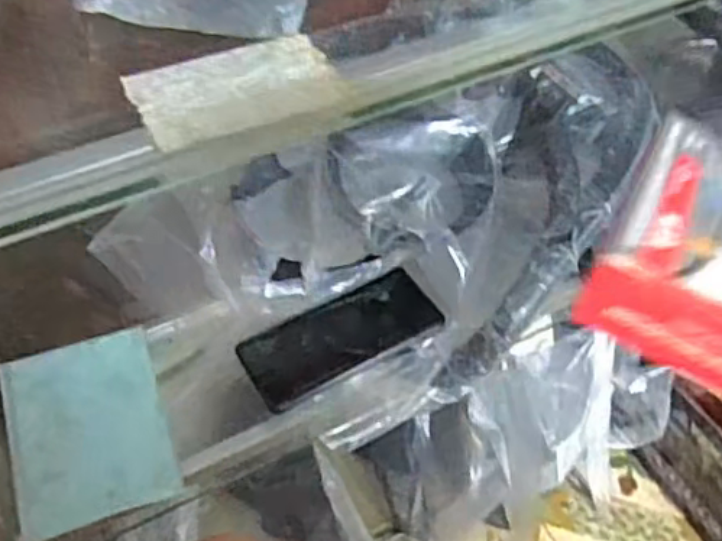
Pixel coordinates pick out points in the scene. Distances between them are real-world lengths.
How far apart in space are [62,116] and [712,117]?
64.0cm

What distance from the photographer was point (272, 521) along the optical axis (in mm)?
958

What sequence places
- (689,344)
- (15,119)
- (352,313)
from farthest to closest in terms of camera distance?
(352,313), (15,119), (689,344)

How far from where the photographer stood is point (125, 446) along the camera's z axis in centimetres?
64.6

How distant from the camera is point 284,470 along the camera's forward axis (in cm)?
96.0

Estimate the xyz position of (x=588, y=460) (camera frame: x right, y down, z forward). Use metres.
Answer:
(0.276, 0.230, 1.010)

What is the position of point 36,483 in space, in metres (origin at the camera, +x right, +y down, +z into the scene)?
(-0.242, 0.158, 0.610)

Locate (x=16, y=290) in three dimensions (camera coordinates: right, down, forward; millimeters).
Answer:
(-436, 24, 1022)

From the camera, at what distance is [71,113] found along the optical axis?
42.7cm

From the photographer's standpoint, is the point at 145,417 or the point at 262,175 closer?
the point at 145,417

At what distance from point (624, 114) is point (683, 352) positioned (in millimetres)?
614

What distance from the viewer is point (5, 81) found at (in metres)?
0.400

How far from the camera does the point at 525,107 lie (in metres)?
0.761

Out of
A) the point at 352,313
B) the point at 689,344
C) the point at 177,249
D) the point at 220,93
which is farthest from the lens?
the point at 352,313

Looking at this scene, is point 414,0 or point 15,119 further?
point 414,0

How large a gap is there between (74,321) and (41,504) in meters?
0.526

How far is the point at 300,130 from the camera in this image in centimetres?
74.3

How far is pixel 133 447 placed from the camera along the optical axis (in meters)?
0.647

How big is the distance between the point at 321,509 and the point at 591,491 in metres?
0.329

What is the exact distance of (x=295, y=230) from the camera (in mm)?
712

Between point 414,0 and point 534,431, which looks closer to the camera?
point 414,0

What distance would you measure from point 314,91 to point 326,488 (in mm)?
676

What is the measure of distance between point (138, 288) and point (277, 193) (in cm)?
15.1
